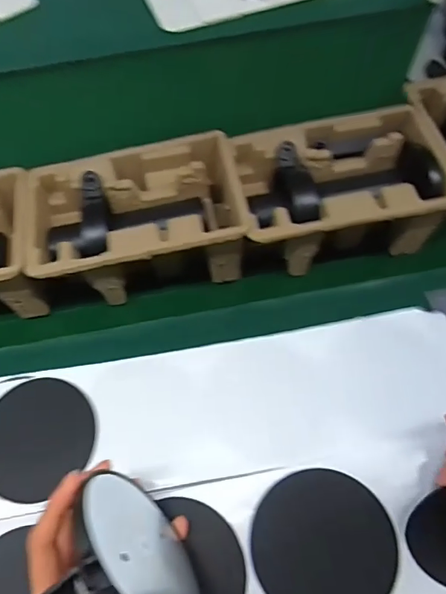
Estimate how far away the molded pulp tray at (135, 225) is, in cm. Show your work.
Edge pixels: (24, 254), (246, 207)
Physical span: about 25.6 cm
Span in pixels = sqrt((246 - 24)^2 + (254 - 207)^2) = 227 px
Focal length: about 470 px
Distance from the camera = focal length * physical span / span in pixels = 470 * 25.6 / 227 = 53.0 cm
